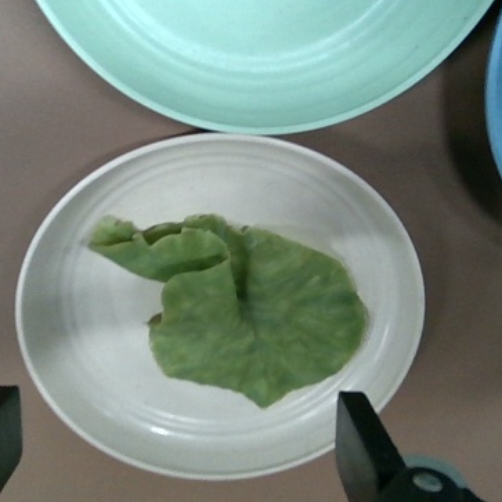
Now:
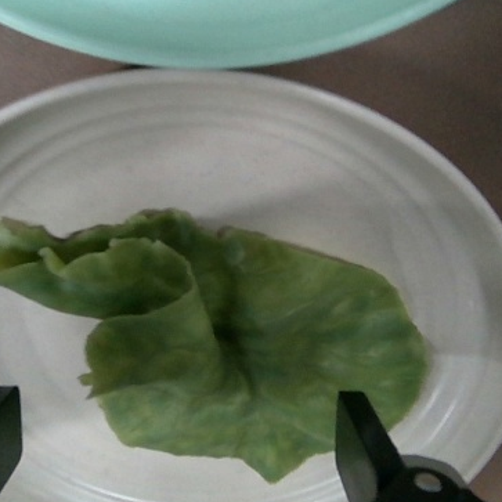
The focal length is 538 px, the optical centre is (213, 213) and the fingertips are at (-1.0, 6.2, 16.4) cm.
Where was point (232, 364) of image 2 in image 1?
[244, 315]
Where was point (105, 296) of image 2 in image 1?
[170, 265]
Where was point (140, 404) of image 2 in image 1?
[179, 346]
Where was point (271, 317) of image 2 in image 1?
[270, 283]
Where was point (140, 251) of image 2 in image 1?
[197, 236]
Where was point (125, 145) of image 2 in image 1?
[190, 174]
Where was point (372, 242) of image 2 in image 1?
[332, 238]
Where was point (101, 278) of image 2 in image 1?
[173, 251]
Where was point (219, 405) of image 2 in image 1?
[233, 345]
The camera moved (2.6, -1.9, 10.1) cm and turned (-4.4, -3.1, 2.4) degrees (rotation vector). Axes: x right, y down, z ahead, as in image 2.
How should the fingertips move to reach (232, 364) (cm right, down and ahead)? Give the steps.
In image 1: (244, 315)
Lens distortion: small
Without the rotation = (244, 315) rotated by (4.4, 3.1, -2.4) degrees = (276, 271)
Disparity in y = 271 - 364 = -93 px
Pixels from centre = 271 - 213 = 58 px
Depth = (focal length * move down - pixels from centre * move ahead) / disparity = (538 * (-1.9) - 58 * 10.1) / (-93) = (-1022.2 - 585.8) / (-93) = -1608 / (-93) = 17.3 cm
Right of the camera = (x - centre x) * depth / focal length = (232 - 213) * 17.3 / 538 = 0.6 cm
Down from the camera = (y - centre y) * depth / focal length = (364 - 213) * 17.3 / 538 = 4.9 cm
Offset = (right, down, depth) - fingertips = (0.6, 4.9, 17.3) - (-1.0, 6.2, 16.4) = (1.6, -1.3, 0.9) cm
Is that point where the fingertips would close? maybe
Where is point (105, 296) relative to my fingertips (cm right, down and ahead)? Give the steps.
In image 1: (170, 265)
Lens distortion: small
Without the rotation = (170, 265) rotated by (4.4, 3.1, -2.4) degrees = (201, 225)
Disparity in x = 201 - 105 = 96 px
Pixels from centre = 201 - 213 = -12 px
Depth = (focal length * move right - pixels from centre * move ahead) / disparity = (538 * 2.6 - (-12) * 10.1) / 96 = (1398.8 - (-121.2)) / 96 = 1520 / 96 = 15.8 cm
Right of the camera = (x - centre x) * depth / focal length = (105 - 213) * 15.8 / 538 = -3.2 cm
Down from the camera = (y - centre y) * depth / focal length = (296 - 213) * 15.8 / 538 = 2.4 cm
Offset = (right, down, depth) - fingertips = (-3.2, 2.4, 15.8) - (-1.0, 6.2, 16.4) = (-2.2, -3.8, -0.6) cm
Is that point where the fingertips would close? no
